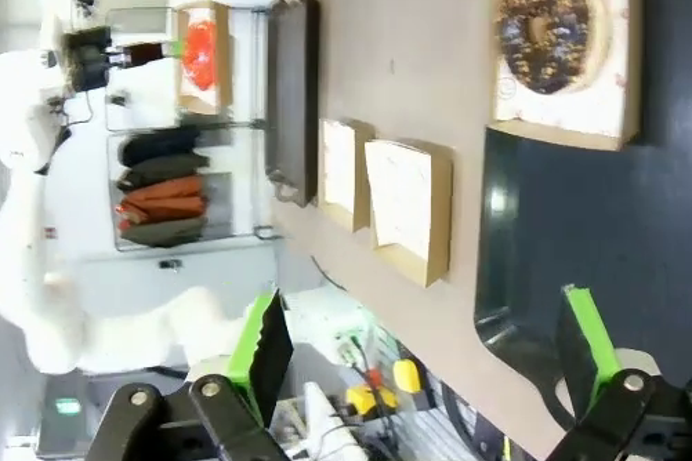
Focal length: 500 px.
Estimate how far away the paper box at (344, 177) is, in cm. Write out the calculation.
Physical size: about 15.6 cm
Edges: (343, 225), (347, 120)
Size in the image = sqrt((347 - 343)^2 + (225 - 120)^2) = 105 px
Depth = focal length * physical size / size in the image = 500 * 15.6 / 105 = 74.3 cm
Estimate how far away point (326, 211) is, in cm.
77.6
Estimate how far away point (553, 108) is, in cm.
34.5
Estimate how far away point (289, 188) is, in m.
0.98
